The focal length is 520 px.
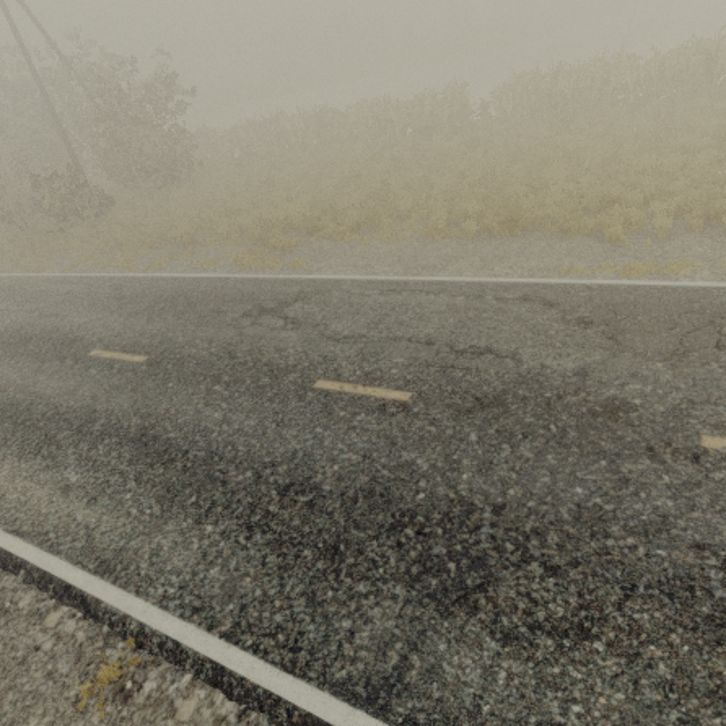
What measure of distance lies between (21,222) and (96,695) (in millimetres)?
25569

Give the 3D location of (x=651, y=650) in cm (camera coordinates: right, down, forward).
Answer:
(223, 220, 398)

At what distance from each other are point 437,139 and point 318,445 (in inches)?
622

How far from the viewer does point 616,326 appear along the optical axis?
733 centimetres

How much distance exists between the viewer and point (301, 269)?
12.8 metres

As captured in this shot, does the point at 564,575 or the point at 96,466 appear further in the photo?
the point at 96,466

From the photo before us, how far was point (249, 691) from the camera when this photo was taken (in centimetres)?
476

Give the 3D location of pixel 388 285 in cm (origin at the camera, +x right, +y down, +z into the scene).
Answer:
(53, -158, 1046)

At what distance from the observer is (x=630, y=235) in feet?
32.7

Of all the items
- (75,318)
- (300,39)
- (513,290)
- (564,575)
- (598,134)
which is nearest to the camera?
(564,575)

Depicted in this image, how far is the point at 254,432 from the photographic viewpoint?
7.50 m

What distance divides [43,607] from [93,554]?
0.70 metres

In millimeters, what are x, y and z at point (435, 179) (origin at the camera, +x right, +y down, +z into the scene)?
(2217, -5566, 15412)

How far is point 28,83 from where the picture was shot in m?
29.2

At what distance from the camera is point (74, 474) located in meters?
7.91

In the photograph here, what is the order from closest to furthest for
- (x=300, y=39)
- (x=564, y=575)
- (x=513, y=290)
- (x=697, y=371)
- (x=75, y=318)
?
(x=564, y=575), (x=697, y=371), (x=513, y=290), (x=75, y=318), (x=300, y=39)

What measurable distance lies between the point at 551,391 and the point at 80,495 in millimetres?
6485

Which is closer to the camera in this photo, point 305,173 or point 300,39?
point 305,173

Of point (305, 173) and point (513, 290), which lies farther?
point (305, 173)
